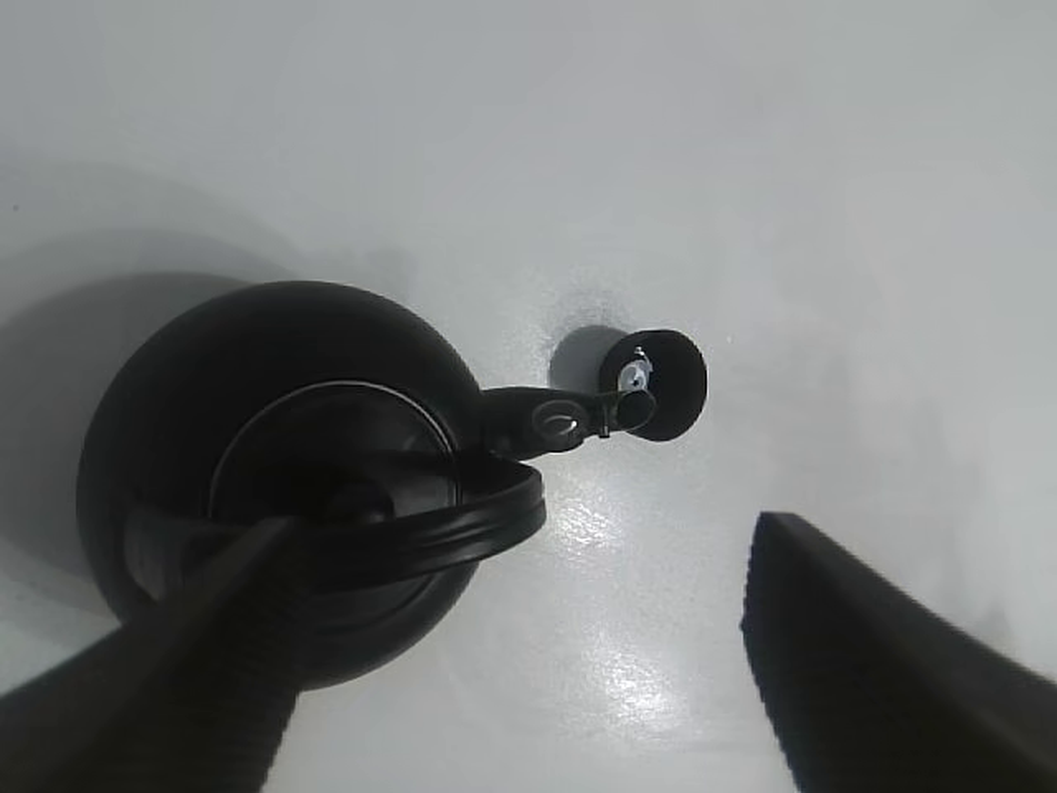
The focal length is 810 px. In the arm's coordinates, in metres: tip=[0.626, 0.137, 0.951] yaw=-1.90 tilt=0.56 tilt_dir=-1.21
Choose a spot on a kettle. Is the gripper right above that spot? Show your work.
Kettle: pixel (265, 478)
Where the gripper would land: (332, 467)
Error right in the image ≈ -0.017 m
Error up in the image ≈ -0.002 m
Image right, in the arm's axes = (cos(yaw), sin(yaw)) = (cos(-1.90), sin(-1.90)) = (-0.323, -0.946)
Image up, in the arm's axes = (-sin(yaw), cos(yaw)) = (0.946, -0.323)
Move = error right × image right + error up × image up = -0.017 × (-0.323, -0.946) + (-0.002) × (0.946, -0.323) = (0.004, 0.017) m
New position = tip + move = (0.626, 0.137) + (0.004, 0.017) = (0.630, 0.154) m
Length of the move = √(0.004² + 0.017²) = 0.017 m
Lined up (within 0.02 m)? 0.017 < 0.02, so yes
